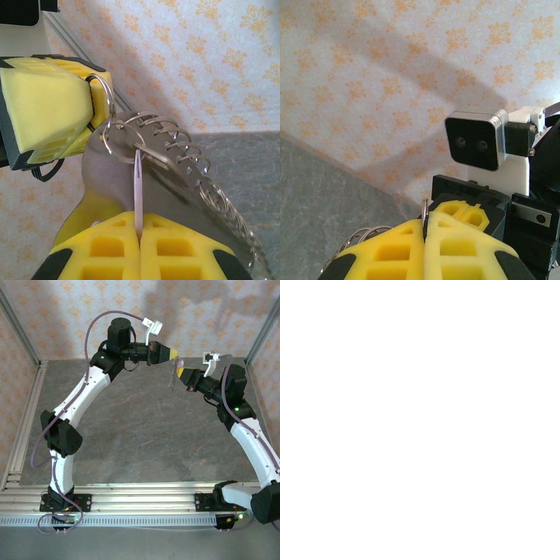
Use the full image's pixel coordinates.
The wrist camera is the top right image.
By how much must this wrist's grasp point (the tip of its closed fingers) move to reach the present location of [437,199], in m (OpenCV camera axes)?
(0.011, 0.010, 0.081)

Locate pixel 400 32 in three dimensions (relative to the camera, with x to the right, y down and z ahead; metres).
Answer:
(-0.046, -0.248, 0.530)

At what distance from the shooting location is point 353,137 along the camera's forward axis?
0.67 m

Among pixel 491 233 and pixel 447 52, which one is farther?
pixel 447 52

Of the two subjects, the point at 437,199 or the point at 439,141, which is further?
the point at 439,141

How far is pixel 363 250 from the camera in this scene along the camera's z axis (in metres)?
0.07

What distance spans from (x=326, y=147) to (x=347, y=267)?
692mm

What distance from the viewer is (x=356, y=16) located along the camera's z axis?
1.705ft

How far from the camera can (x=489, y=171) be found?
0.19 m

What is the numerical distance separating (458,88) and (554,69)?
0.23 m

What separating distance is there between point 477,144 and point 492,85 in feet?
1.47

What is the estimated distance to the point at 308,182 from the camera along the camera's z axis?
0.57 m

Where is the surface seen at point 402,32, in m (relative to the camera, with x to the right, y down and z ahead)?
(-0.041, -0.248, 0.529)

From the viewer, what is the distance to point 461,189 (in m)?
0.19

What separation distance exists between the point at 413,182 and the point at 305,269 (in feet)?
1.24

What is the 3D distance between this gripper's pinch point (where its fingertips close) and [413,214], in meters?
0.65

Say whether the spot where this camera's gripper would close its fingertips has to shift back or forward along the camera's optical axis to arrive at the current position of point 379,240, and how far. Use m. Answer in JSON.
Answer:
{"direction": "back", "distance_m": 0.022}

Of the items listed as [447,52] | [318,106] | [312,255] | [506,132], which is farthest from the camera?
[318,106]

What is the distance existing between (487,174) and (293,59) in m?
0.59

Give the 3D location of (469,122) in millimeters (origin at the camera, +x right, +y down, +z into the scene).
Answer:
(35, -13, 161)

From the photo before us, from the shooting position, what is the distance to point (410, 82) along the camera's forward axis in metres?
0.58

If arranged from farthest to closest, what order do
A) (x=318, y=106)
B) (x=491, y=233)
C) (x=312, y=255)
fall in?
(x=318, y=106) → (x=312, y=255) → (x=491, y=233)

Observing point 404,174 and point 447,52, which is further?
point 404,174

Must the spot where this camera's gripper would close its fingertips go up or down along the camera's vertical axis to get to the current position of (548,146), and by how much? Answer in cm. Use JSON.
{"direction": "up", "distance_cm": 2.9}

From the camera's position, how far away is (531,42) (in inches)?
20.33

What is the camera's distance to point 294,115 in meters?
0.65

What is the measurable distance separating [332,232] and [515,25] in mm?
615
